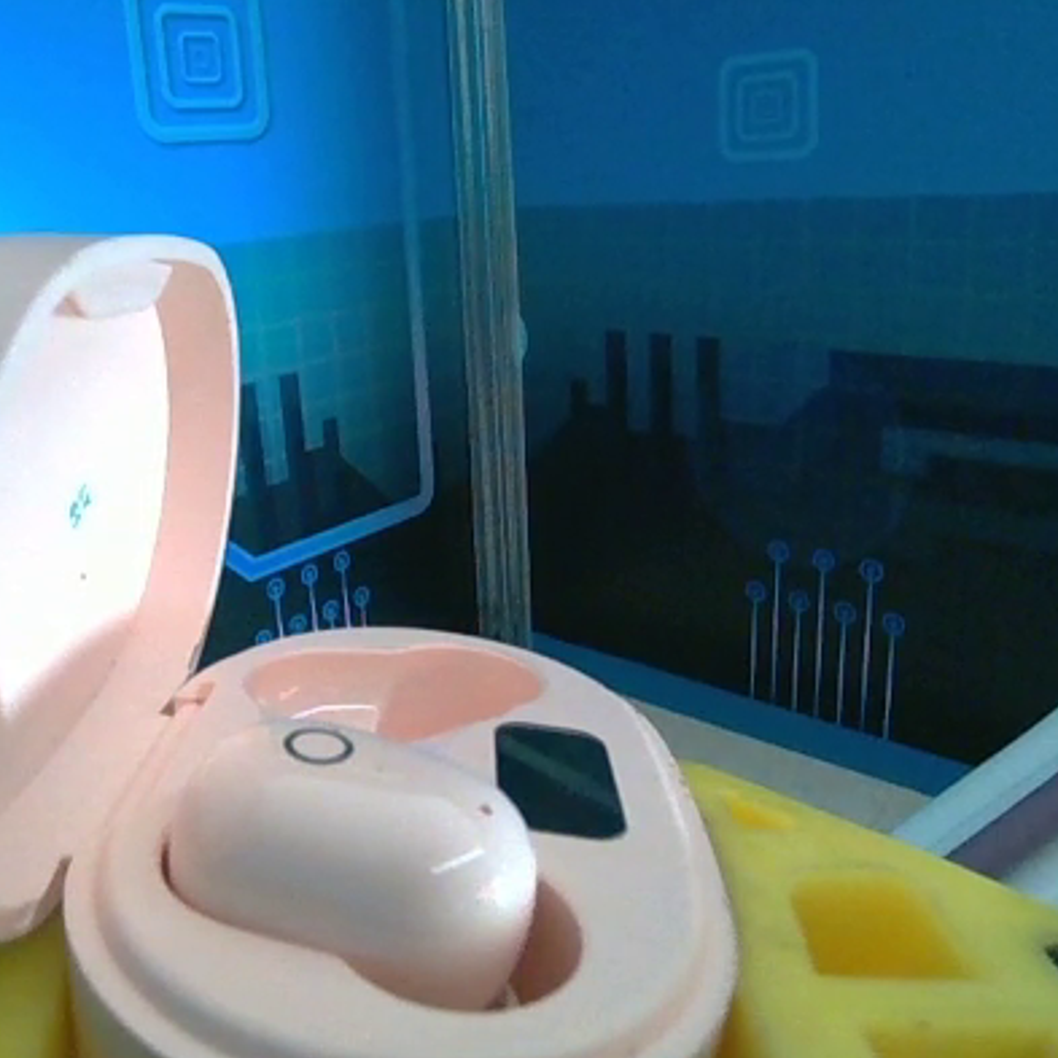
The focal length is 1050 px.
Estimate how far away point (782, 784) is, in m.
0.751
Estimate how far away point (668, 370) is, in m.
0.869
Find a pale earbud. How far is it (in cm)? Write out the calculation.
Pixel: (348, 843)
Edges: (192, 781), (528, 920)
Apparent size = sqrt((528 - 192)^2 + (920 - 781)^2) = 364 px
Physical size: about 2.1 cm
Distance from the camera = focal length * physical size / apparent size = 1050 * 2.1 / 364 = 6.1 cm
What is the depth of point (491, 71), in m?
0.901
